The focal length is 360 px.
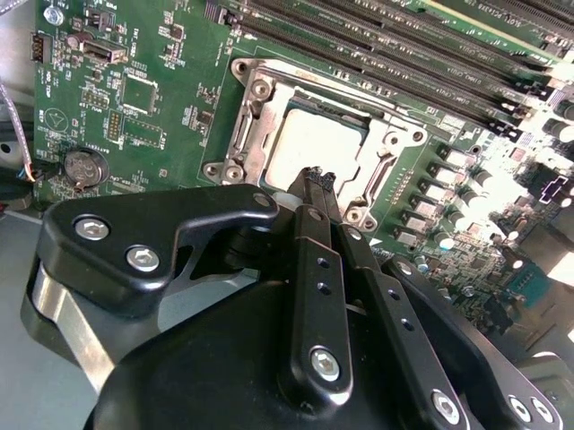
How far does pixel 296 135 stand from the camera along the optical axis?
17.5 cm

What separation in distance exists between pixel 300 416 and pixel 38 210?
21.1 cm

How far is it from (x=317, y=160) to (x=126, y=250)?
0.406ft

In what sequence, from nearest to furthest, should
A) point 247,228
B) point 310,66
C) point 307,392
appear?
point 307,392 < point 247,228 < point 310,66

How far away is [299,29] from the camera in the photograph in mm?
156

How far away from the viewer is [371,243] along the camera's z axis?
21.3 centimetres

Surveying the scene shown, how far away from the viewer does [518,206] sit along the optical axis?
197mm

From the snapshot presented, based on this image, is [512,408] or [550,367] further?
[550,367]

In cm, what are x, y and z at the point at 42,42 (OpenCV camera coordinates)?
(-11.3, -7.9, 16.3)

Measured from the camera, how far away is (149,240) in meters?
0.077

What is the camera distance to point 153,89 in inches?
6.88

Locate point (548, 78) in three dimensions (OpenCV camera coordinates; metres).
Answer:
(0.116, -0.059, 0.155)

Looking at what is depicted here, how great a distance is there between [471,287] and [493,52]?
5.50 inches

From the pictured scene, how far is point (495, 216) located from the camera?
0.659 feet

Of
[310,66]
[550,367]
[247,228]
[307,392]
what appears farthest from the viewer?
[550,367]

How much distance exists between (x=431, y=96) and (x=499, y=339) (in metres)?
0.165

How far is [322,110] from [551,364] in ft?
0.591

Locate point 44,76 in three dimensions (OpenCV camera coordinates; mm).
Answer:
(-120, -68, 174)

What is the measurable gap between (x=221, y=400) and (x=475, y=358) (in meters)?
0.069

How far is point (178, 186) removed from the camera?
198mm

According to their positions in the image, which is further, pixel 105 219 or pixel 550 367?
pixel 550 367

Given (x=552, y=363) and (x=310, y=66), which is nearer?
(x=310, y=66)

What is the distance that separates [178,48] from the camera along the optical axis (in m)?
0.166
